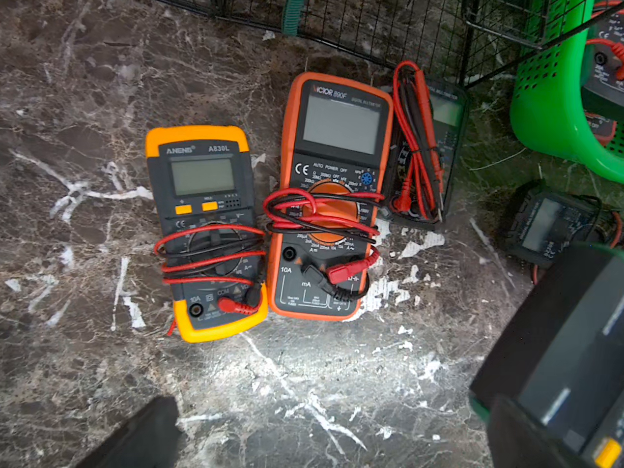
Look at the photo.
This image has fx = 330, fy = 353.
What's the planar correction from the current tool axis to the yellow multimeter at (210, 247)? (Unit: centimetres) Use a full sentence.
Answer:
To line the gripper up with the yellow multimeter at (210, 247) in its own frame, it should move 8.2 cm left and 2.3 cm down.
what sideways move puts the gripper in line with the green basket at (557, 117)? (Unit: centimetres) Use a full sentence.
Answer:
With respect to the gripper tips, the lateral displacement of the green basket at (557, 117) is 16.4 cm right.
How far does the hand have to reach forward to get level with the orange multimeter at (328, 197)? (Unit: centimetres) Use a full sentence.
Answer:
To be level with the orange multimeter at (328, 197), the gripper must still advance 15.9 cm.
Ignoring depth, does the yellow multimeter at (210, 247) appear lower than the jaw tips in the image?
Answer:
No.
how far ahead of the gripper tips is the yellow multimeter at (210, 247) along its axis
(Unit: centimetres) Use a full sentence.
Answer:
The forward distance from the fingertips along the gripper's pointing direction to the yellow multimeter at (210, 247) is 13.2 cm.
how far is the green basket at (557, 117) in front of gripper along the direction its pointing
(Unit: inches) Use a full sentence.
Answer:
Only counting the approach direction, the green basket at (557, 117) is forward of the fingertip plane by 7.3 in.
